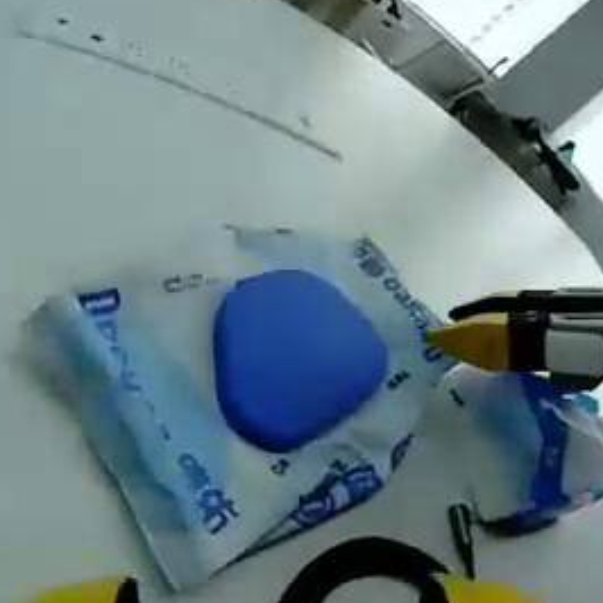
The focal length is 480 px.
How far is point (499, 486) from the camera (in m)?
0.279
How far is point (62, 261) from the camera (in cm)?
19.3
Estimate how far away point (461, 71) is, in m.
2.325
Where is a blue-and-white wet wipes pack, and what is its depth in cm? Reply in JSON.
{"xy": [121, 341], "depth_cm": 18.0}
